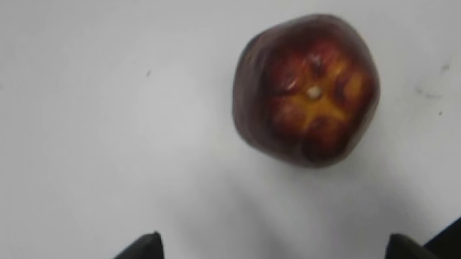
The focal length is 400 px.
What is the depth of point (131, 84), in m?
0.230
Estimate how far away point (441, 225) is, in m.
0.241
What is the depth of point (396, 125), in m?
0.236
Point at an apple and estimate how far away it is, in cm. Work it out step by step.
Position in the image: (307, 84)
Opposite edges: (279, 158), (332, 15)
Size in the image = √((332 - 279)² + (158 - 15)²) = 153 px
Actual size ≈ 6.4 cm
Depth = focal length · actual size / size in the image = 400 · 6.4 / 153 = 16.7 cm
